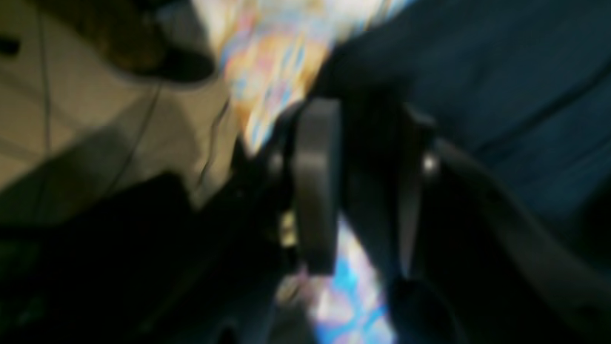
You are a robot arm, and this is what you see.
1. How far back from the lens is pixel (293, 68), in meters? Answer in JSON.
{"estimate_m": 0.216}
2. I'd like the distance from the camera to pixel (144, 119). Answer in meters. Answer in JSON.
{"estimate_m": 1.106}
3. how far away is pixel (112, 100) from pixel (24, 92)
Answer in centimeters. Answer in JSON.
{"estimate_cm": 28.5}
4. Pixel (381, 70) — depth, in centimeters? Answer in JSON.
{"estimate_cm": 16.4}
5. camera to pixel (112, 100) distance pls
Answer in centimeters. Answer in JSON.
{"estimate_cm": 113.9}
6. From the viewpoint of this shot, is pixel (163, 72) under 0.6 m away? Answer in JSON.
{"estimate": false}
